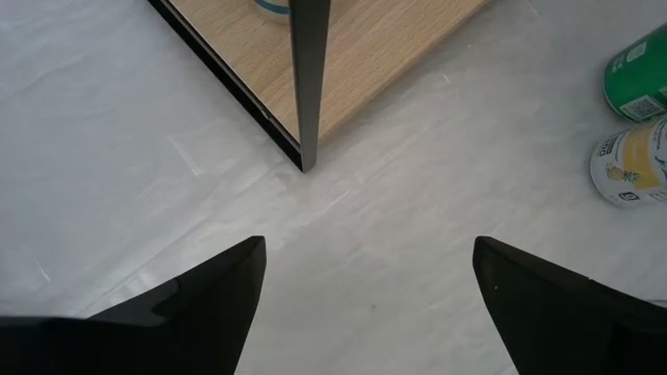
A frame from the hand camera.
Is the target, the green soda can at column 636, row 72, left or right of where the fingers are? Right, judging by the image.
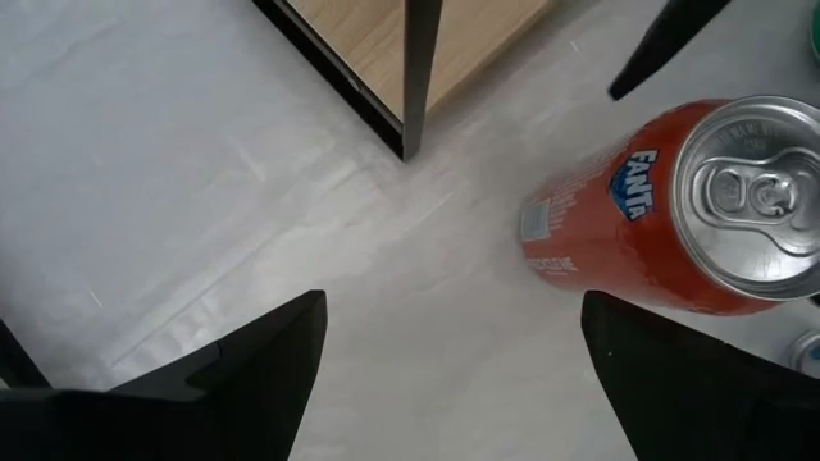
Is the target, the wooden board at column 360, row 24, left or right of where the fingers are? Left, judging by the image.
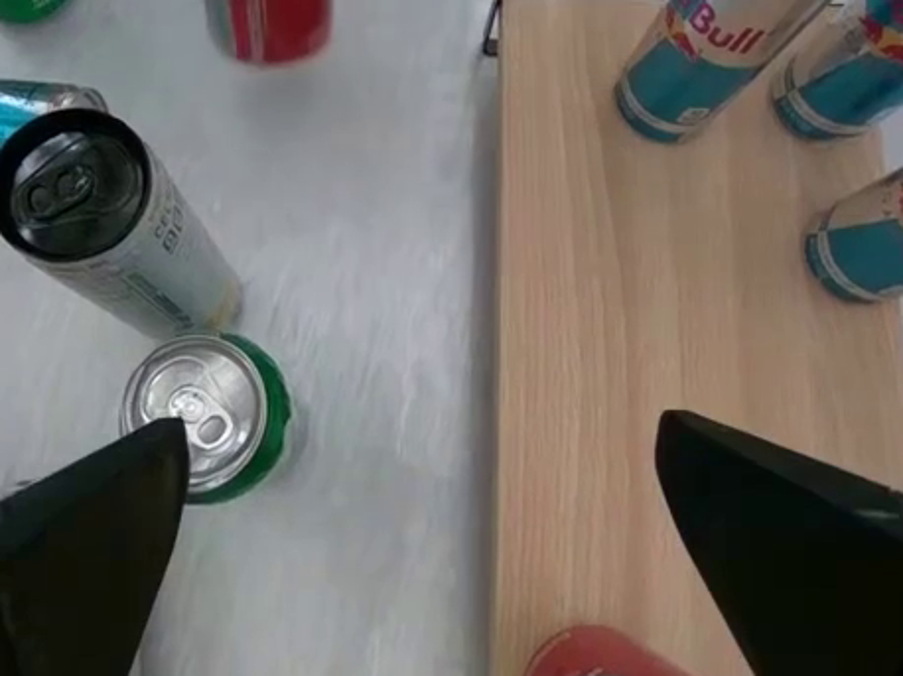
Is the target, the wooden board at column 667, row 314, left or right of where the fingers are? Right, judging by the image.
